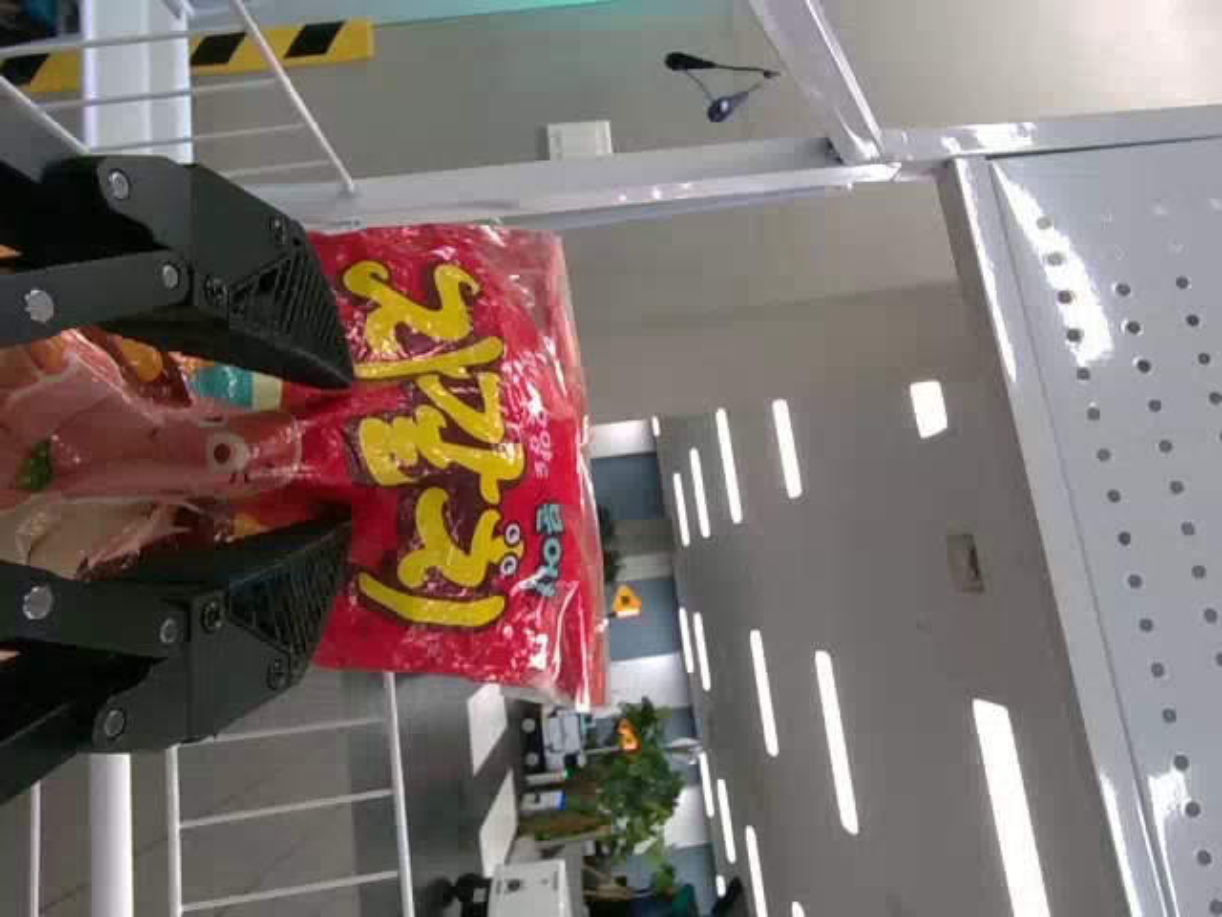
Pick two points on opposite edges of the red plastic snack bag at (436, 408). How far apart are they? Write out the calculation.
True size ≈ 14.5 cm
Endpoints: (420, 227), (460, 674)
Apparent size = sqrt((460 - 420)^2 + (674 - 227)^2) = 449 px
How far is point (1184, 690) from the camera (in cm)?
27.1
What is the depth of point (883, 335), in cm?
163.0
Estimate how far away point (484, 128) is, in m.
1.42
